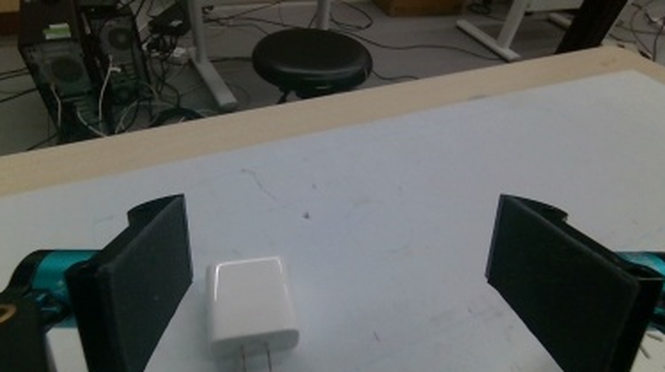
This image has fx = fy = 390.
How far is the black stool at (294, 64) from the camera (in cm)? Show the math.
True size ≈ 28.2 cm
Edges: (256, 72), (363, 50)
Apparent size = √((363 − 256)² + (72 − 50)²) = 109 px
Depth = focal length × true size ÷ apparent size = 390 × 28.2 ÷ 109 = 100.9 cm
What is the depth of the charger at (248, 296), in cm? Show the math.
True size ≈ 5.1 cm
Edges: (244, 261), (255, 353)
Apparent size = √((255 − 244)² + (353 − 261)²) = 93 px
Depth = focal length × true size ÷ apparent size = 390 × 5.1 ÷ 93 = 21.4 cm
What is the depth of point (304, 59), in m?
0.94
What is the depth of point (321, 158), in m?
0.33
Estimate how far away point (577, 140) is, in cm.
38.0
